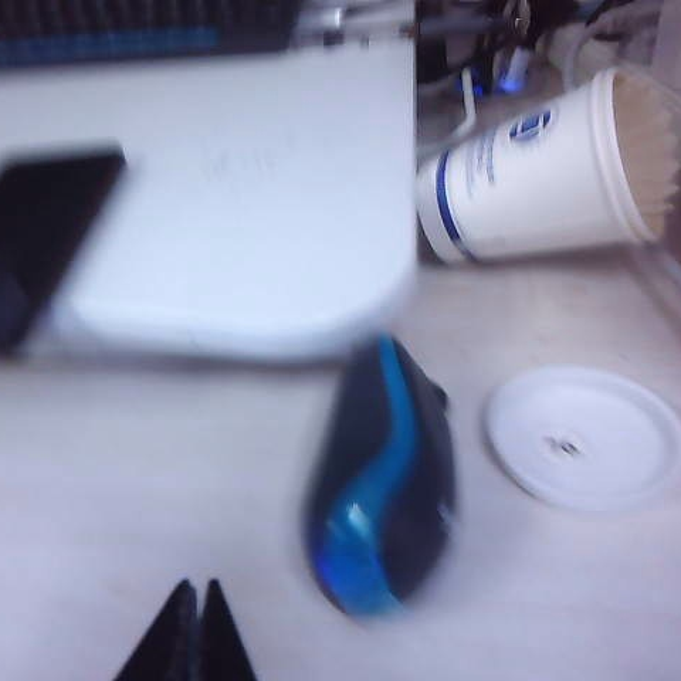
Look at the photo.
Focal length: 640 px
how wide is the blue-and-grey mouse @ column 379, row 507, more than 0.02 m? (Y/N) Y
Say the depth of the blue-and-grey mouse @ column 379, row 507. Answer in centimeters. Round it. Around 19 cm.
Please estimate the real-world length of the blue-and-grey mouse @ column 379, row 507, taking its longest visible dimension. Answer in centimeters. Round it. Roughly 8 cm.
